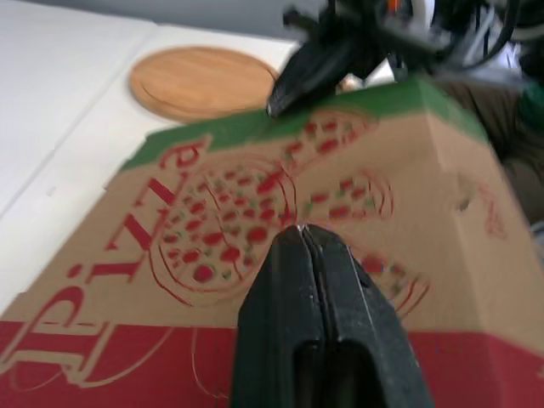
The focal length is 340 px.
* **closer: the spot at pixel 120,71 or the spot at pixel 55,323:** The spot at pixel 55,323
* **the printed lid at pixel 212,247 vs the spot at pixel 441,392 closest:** The spot at pixel 441,392
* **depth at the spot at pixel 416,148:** 15 cm
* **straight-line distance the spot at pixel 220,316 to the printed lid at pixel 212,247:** 4 cm
